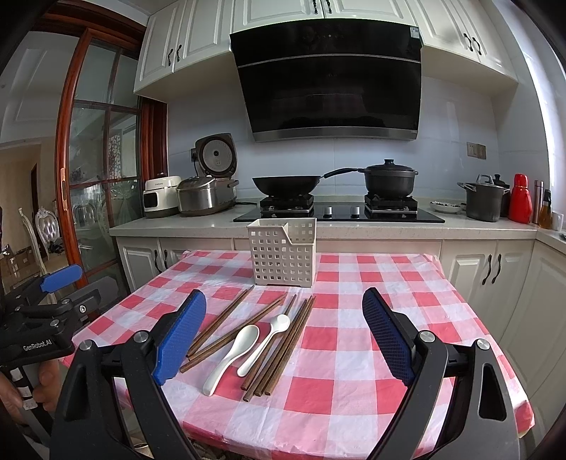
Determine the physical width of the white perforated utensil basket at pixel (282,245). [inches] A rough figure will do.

roughly 6 in

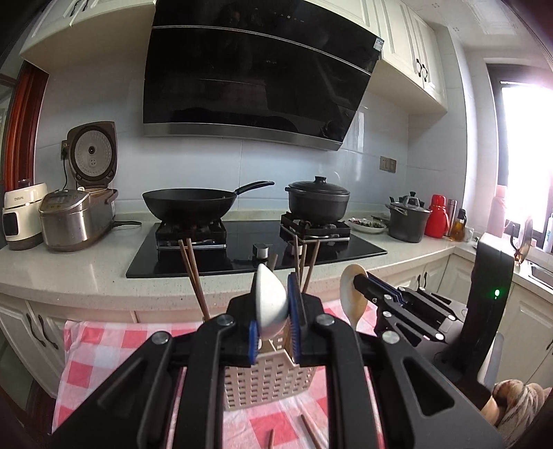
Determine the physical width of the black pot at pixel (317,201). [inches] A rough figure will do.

roughly 9 in

